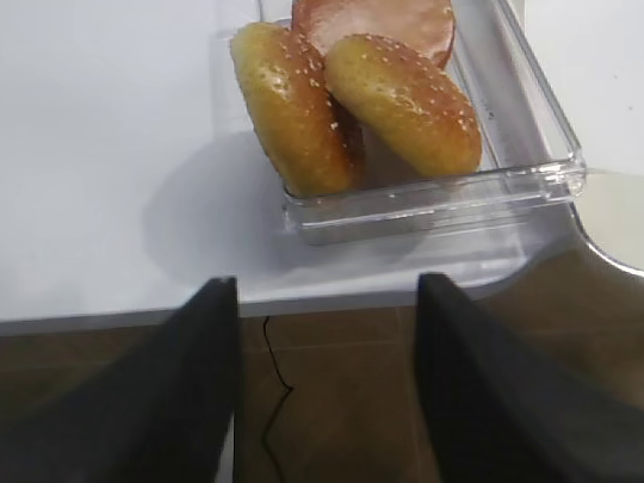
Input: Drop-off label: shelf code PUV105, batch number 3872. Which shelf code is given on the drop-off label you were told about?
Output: The shelf code is PUV105.
Input: Which is closest to the camera between point [352, 112] and point [79, 279]?
Output: point [352, 112]
Input: How far is it from the bun box at [414, 173] over to point [460, 11]? I need it in inches. No need to be exact.
Output: 6
Input: Checking: how far is the bun box at [414, 173] from my camera right now? I need it in inches. No need to be exact.
Output: 10
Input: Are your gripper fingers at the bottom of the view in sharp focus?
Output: No, they're blurry
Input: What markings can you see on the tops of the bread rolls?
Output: They are dotted with small, pale specks that look like seeds.
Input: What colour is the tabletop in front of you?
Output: White
Input: Is point [247, 293] or is point [235, 160] the farther one from the camera?
Output: point [235, 160]
